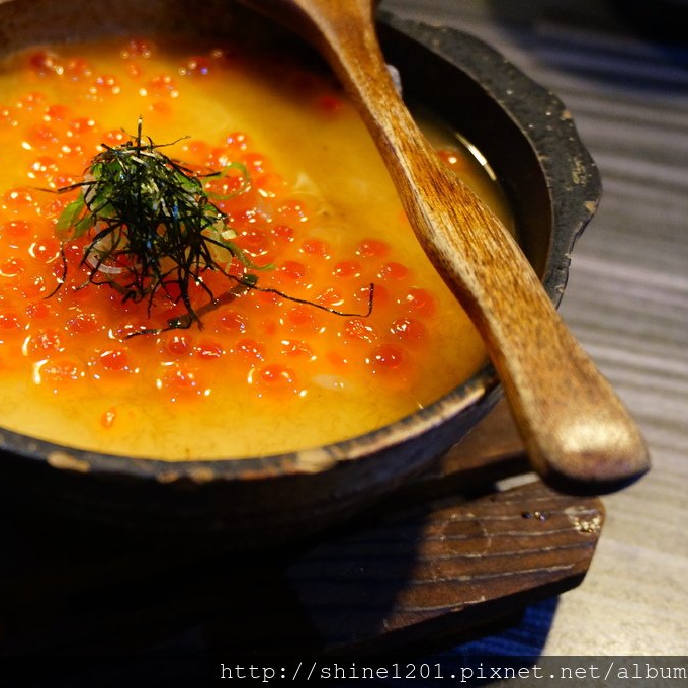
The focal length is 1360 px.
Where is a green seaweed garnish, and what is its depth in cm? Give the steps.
Location: (157, 230)
Endpoints: (77, 183), (368, 314)
Size in the image = sqrt((368 - 77)**2 + (314 - 183)**2) = 319 px
Actual size ~ 5.7 cm
Distance = focal length * actual size / size in the image = 1360 * 5.7 / 319 = 24.3 cm
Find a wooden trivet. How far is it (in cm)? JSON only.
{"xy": [183, 596], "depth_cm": 25.0}
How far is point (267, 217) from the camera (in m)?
0.26
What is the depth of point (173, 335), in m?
0.24
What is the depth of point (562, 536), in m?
0.26
